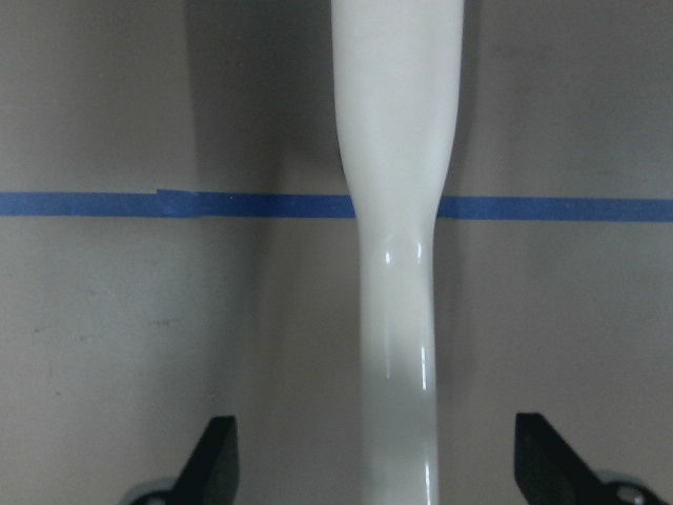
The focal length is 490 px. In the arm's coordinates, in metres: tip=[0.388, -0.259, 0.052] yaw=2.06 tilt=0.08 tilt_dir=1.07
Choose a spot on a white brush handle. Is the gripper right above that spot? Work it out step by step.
White brush handle: at (395, 46)
Spot straight below the gripper: (374, 429)
Error right in the image ≈ 0.008 m
Error up in the image ≈ 0.119 m
Image right, in the arm's axes = (cos(yaw), sin(yaw)) = (cos(2.06), sin(2.06)) = (-0.470, 0.883)
Image up, in the arm's axes = (-sin(yaw), cos(yaw)) = (-0.883, -0.470)
Move = error right * image right + error up * image up = 0.008 * (-0.470, 0.883) + 0.119 * (-0.883, -0.470) = (-0.109, -0.049) m
Target = tip + move = (0.388, -0.259) + (-0.109, -0.049) = (0.279, -0.308) m
Distance to move = sqrt((-0.109)^2 + (-0.049)^2) = 0.120 m
Lined up (within 0.02 m)? 0.120 >= 0.02, so no
